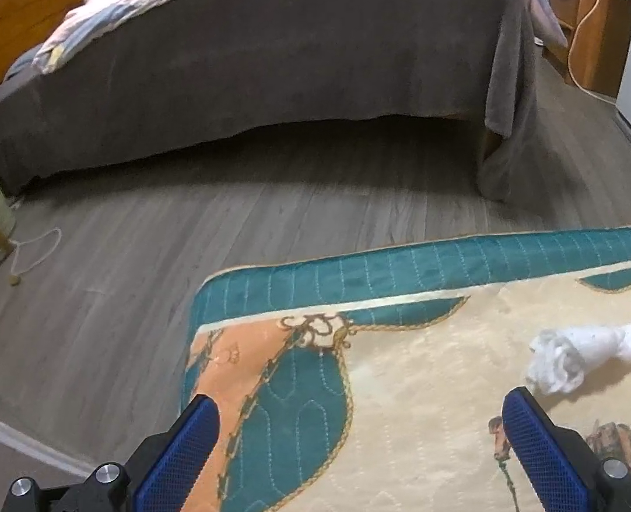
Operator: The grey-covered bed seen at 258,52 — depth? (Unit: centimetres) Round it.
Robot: roughly 64 cm
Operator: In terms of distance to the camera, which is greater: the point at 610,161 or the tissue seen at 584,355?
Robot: the point at 610,161
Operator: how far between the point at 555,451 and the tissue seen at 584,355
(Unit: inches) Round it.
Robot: roughly 6 in
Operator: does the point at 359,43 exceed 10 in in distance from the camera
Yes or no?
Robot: yes
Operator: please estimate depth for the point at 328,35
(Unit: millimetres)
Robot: roughly 584 mm
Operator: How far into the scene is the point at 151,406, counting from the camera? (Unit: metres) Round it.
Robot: roughly 0.49 m
